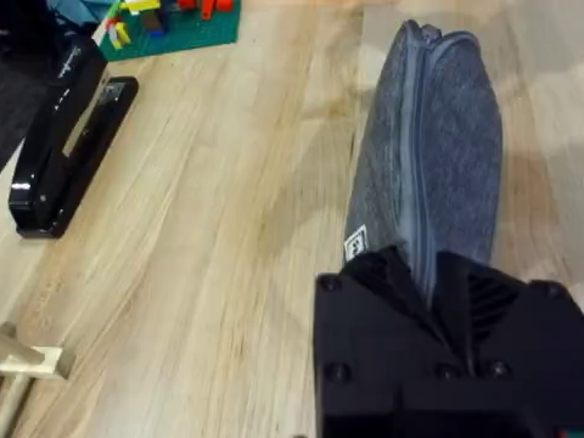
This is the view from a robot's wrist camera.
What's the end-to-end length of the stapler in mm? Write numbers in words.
One hundred sixty-nine millimetres
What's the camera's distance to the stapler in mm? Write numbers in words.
Three hundred fifty-five millimetres
